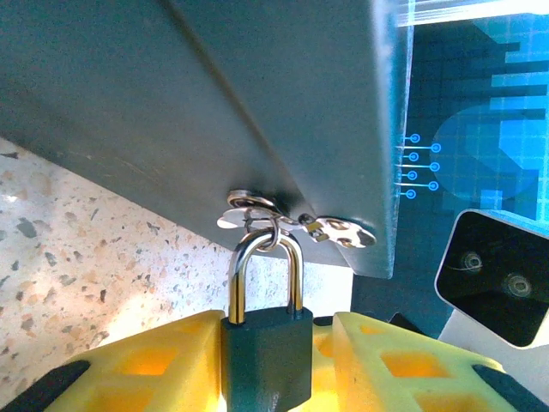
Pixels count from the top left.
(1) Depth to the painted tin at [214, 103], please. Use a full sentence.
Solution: From the viewpoint of this photo, the painted tin at [214, 103] is 5.0 centimetres away.
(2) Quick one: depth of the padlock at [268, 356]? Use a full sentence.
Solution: The camera sees the padlock at [268, 356] at a depth of 8.2 centimetres.
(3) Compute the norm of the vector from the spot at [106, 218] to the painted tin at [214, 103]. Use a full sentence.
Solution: Measured point to point, the spot at [106, 218] and the painted tin at [214, 103] are 6.0 centimetres apart.
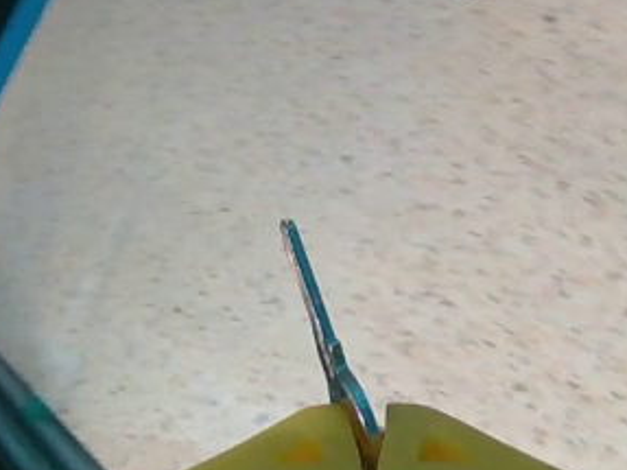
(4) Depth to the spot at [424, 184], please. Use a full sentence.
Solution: From the viewpoint of this photo, the spot at [424, 184] is 37.3 centimetres away.
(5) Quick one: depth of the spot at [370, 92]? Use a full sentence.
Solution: The camera sees the spot at [370, 92] at a depth of 41.1 centimetres.
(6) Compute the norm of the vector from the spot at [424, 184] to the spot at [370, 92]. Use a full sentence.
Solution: Measured point to point, the spot at [424, 184] and the spot at [370, 92] are 6.4 centimetres apart.
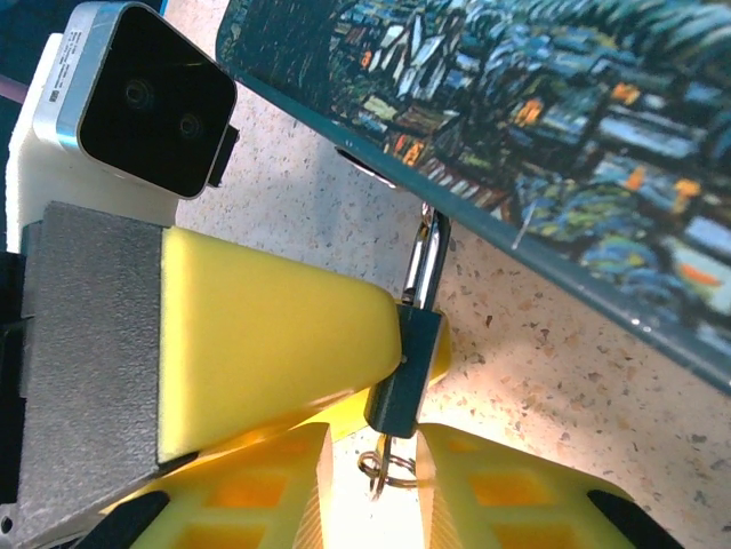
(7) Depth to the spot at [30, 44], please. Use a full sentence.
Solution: From the viewpoint of this photo, the spot at [30, 44] is 52.1 centimetres away.
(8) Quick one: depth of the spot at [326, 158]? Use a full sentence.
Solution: The camera sees the spot at [326, 158] at a depth of 21.5 centimetres.
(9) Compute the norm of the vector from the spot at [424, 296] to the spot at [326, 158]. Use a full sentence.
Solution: Measured point to point, the spot at [424, 296] and the spot at [326, 158] are 13.6 centimetres apart.
